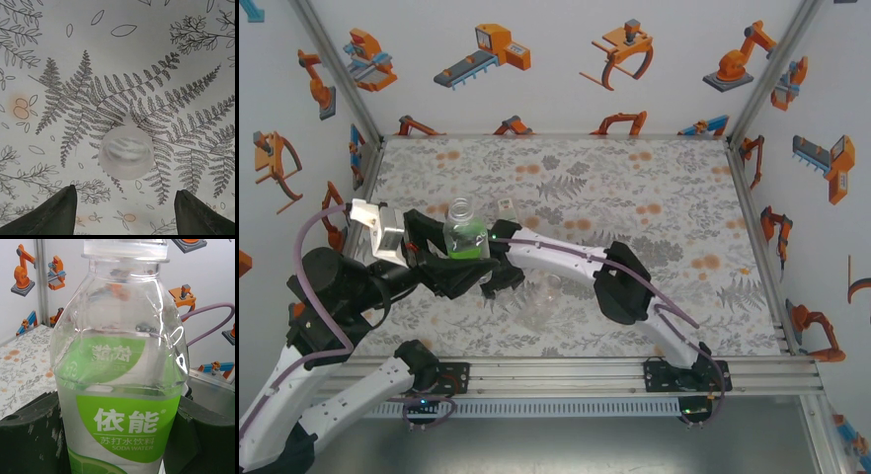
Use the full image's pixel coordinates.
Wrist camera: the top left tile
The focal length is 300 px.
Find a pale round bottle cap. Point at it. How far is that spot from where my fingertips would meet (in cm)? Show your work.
Where the fingertips would meet: at (125, 193), depth ≈ 14.9 cm
Pale round bottle cap: at (125, 150), depth ≈ 18.5 cm
Forward = object depth - fingertip depth = 18.5 - 14.9 = 3.6 cm
Right of the fingertips ≈ 0.0 cm
Down from the fingertips ≈ -2.2 cm
Total distance = √(forward² + right² + down²) = √(3.6² + 0.0² + (-2.2)²) = 4.2 cm
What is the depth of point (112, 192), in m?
0.208
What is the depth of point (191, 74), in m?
0.154
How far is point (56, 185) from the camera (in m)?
0.208
